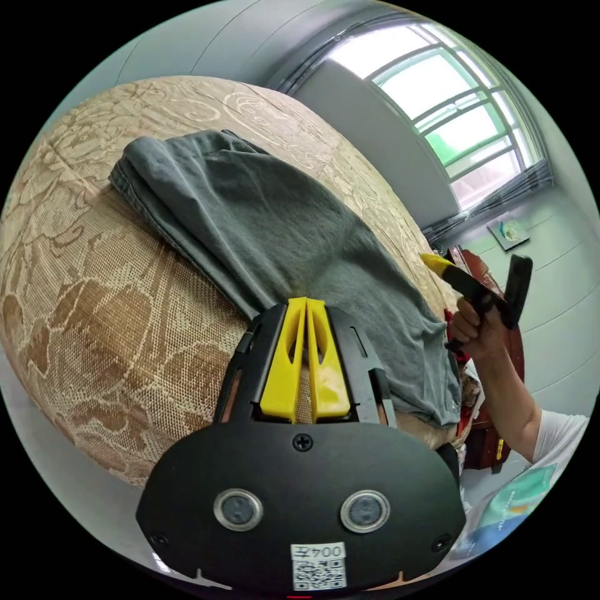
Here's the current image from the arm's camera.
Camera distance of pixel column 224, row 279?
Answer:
Around 13.2 cm.
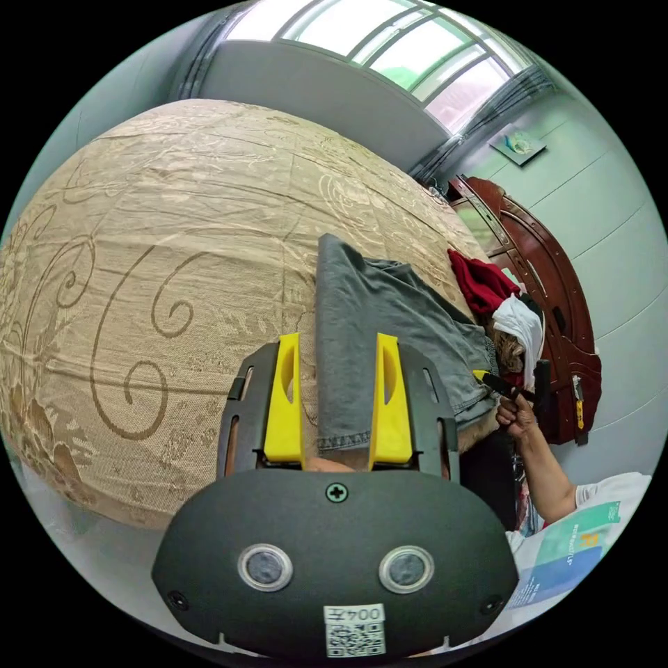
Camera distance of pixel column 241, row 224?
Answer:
Around 27.4 cm.
